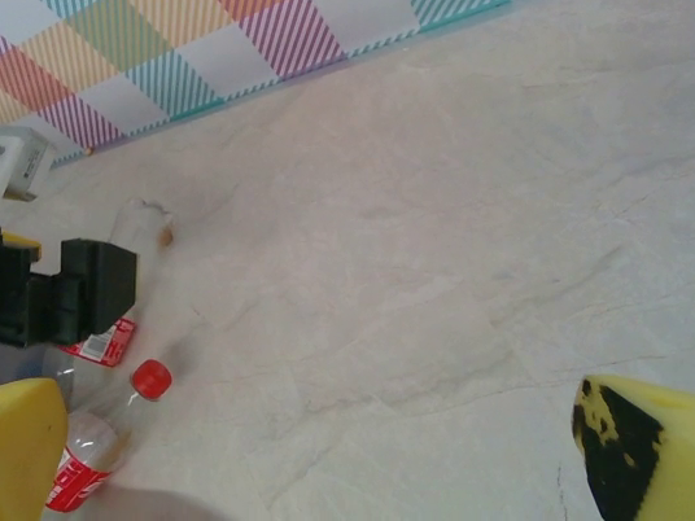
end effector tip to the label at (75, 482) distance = 40 centimeters
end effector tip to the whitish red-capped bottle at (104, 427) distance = 41 centimeters
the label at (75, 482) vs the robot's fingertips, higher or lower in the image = lower
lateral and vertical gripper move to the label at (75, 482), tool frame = 19 centimeters to the left / 29 centimeters down
